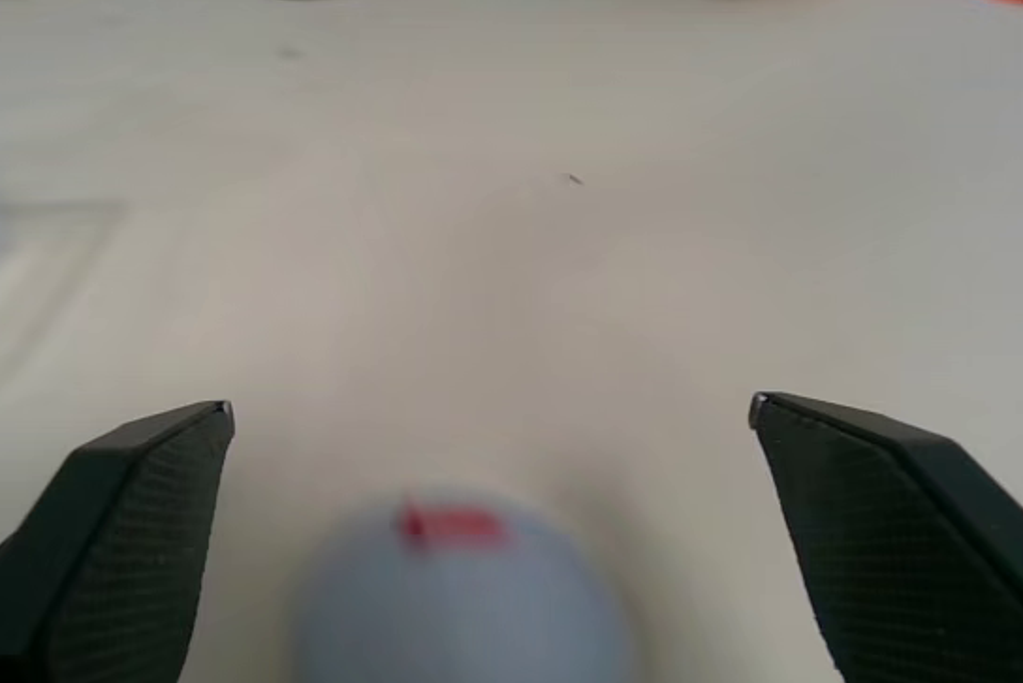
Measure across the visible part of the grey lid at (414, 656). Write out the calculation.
Real size ≈ 5.7 cm
Opposite edges: (292, 656), (634, 656)
Size in pixels = 634 - 292 = 342 px
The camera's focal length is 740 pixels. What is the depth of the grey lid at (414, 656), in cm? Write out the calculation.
Distance = focal length × real size / size in pixels = 740 × 5.7 / 342 = 12.3 cm
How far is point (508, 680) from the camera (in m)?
0.113
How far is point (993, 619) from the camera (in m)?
0.060
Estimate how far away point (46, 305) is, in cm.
22.5
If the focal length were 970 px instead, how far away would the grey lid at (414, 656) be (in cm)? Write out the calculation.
Distance = focal length × real size / size in pixels = 970 × 5.7 / 342 = 16.2 cm
